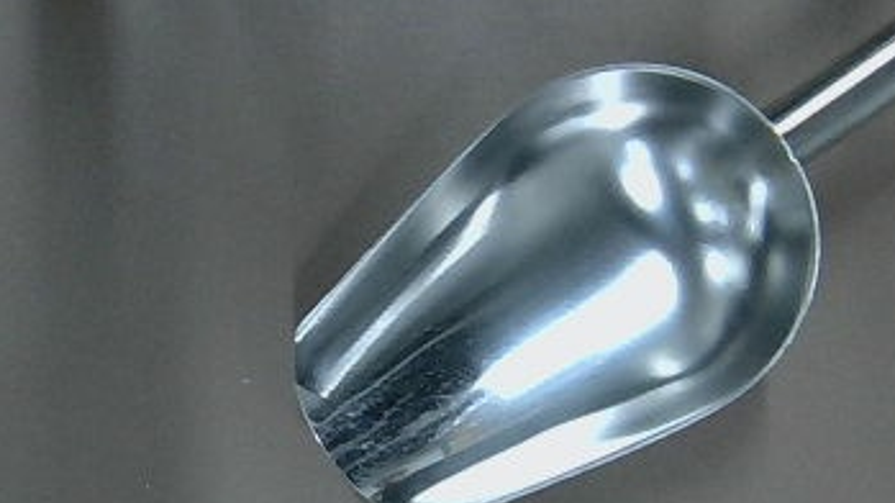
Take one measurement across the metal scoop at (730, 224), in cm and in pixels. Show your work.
Actual size ≈ 8.0 cm
Edge pixels: (656, 67), (787, 343)
Apparent size = sqrt((787 - 656)^2 + (343 - 67)^2) = 306 px
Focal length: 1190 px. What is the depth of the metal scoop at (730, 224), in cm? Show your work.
Depth = focal length * actual size / apparent size = 1190 * 8.0 / 306 = 31.1 cm
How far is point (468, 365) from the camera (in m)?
0.327
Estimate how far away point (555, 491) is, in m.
0.346
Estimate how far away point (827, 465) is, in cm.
34.2
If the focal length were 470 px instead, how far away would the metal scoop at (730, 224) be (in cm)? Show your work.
Depth = focal length * actual size / apparent size = 470 * 8.0 / 306 = 12.3 cm
